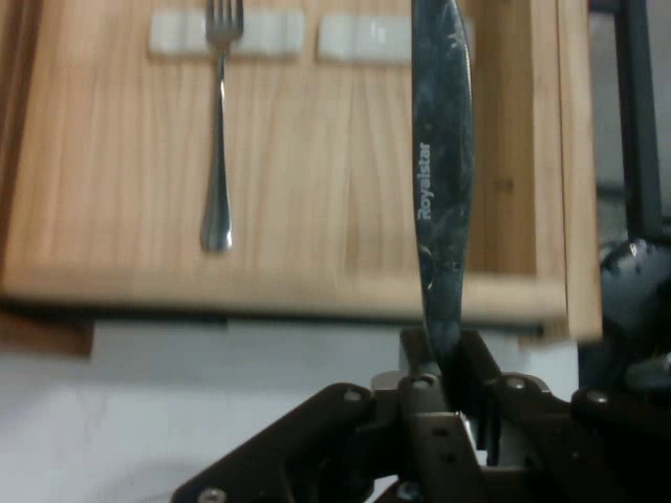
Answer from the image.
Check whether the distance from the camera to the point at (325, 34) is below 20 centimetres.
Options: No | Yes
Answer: No
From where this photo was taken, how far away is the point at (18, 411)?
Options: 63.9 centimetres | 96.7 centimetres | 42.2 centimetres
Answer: 42.2 centimetres
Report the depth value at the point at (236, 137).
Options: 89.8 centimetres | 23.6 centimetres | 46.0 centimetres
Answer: 46.0 centimetres
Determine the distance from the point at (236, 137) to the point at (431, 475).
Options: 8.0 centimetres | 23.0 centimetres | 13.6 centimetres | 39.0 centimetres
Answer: 39.0 centimetres
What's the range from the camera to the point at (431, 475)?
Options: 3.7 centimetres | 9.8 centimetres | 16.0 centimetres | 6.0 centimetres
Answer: 9.8 centimetres
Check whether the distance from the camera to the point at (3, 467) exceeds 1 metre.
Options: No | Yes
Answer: No
